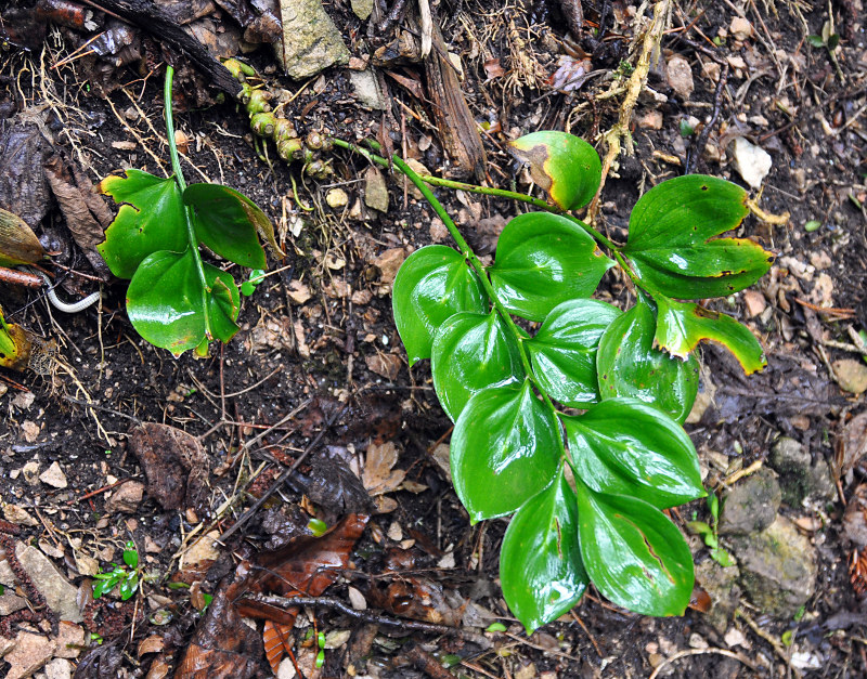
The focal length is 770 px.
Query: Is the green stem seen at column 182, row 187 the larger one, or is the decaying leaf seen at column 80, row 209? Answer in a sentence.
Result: Comparing the real dimensions of the green stem seen at column 182, row 187 and the decaying leaf seen at column 80, row 209, the bigger is the green stem.
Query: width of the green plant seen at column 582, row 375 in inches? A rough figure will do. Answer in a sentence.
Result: To fit around the green plant seen at column 582, row 375, the fingers should spread 6 in.
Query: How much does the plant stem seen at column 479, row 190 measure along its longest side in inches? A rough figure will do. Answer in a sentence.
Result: The estimated length of the plant stem seen at column 479, row 190 is 6 in.
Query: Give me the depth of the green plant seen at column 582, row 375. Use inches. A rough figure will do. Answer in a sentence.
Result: The camera's distance to the green plant seen at column 582, row 375 comes out to 14 in.
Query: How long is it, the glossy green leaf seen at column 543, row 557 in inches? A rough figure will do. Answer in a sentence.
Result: The physical length of the glossy green leaf seen at column 543, row 557 comes to roughly 3 in.
